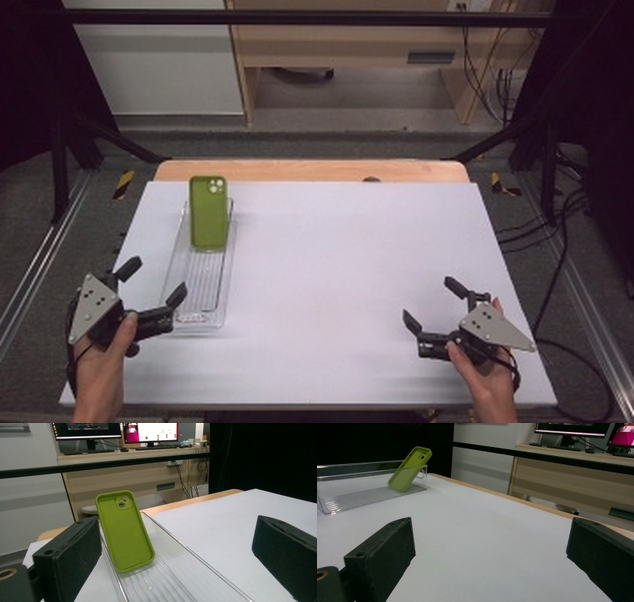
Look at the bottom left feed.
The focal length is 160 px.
Prompt: Check the photo: how much farther is point (190, 482) than the case @ (124, 531)? Report lengths in m. Return JSON.
Response: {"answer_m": 1.54}

Prompt: Find the depth of the tray @ (194, 572). Report lengths in m. Return JSON.
Response: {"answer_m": 0.27}

Prompt: Give me the range from the camera to point (136, 474). Report lengths in m. Return JSON.
Response: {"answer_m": 1.53}

Prompt: how much deeper in the frame is point (69, 479) than point (297, 468)
Report lengths in m. Return JSON.
Response: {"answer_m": 0.26}

Prompt: Along the viewing direction, how far away is point (180, 588)? Report lengths in m. Return JSON.
Response: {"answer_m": 0.24}

